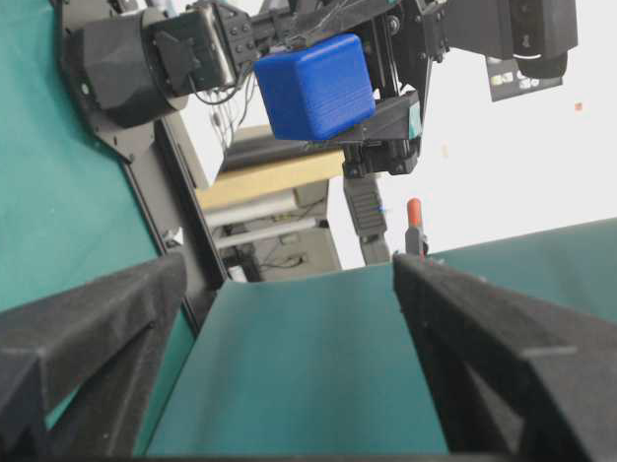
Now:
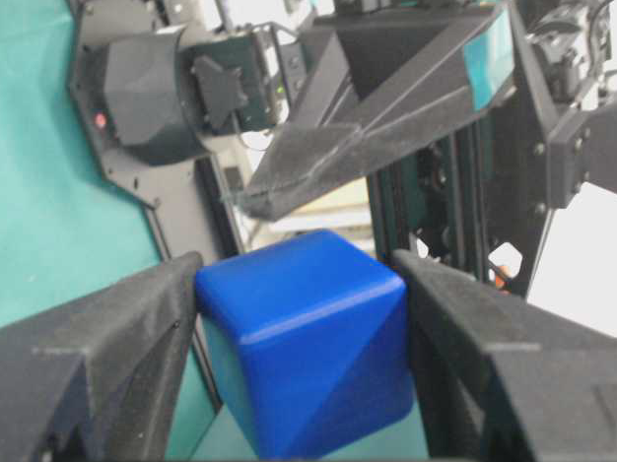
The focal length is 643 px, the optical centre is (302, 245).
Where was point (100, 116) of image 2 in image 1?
[84, 85]
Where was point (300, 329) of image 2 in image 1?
[320, 67]
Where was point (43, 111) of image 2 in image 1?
[42, 81]
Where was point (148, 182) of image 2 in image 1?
[124, 141]
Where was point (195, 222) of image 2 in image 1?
[160, 178]
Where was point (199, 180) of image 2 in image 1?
[158, 145]
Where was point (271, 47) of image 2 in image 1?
[214, 20]
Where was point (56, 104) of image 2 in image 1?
[50, 76]
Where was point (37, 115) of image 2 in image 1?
[39, 84]
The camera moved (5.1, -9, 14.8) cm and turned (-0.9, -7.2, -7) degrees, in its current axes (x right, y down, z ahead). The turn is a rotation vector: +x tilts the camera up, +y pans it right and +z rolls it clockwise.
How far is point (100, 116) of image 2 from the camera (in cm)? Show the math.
Same point in image 1: (84, 85)
Lens distortion: small
Without the rotation = (84, 85) rotated by (0.9, 7.2, 7) degrees = (191, 60)
Shift in x = 191 - 100 = 91 px
Pixels from centre = 191 - 302 = -111 px
Depth = (focal length · move right - pixels from centre · move ahead) / shift = (643 · 5.1 - (-111) · 14.8) / 91 = (3279.3 - (-1642.8)) / 91 = 4922.1 / 91 = 54.1 cm
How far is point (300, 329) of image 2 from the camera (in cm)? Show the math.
Same point in image 1: (320, 67)
Lens distortion: small
Without the rotation = (320, 67) rotated by (0.9, 7.2, 7) degrees = (424, 62)
Shift in y = 62 - 329 = -267 px
Pixels from centre = 62 - 245 = -183 px
Depth = (focal length · move down - pixels from centre · move ahead) / shift = (643 · (-9) - (-183) · 14.8) / (-267) = (-5787 - (-2708.4)) / (-267) = -3078.6 / (-267) = 11.5 cm
